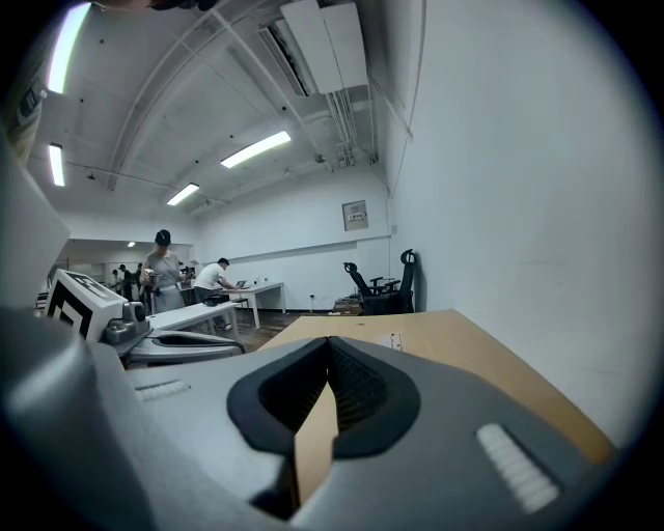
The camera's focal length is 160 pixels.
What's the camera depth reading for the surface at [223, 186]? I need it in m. 3.13 meters
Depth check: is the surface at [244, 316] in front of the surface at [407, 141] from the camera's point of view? No
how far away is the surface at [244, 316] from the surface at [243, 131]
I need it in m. 3.61 meters
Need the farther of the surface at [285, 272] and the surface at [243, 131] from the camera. The surface at [285, 272]
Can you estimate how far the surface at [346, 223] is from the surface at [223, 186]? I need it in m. 3.02 meters
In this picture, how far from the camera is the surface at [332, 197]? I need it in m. 2.93 meters
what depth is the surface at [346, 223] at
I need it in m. 2.88 meters
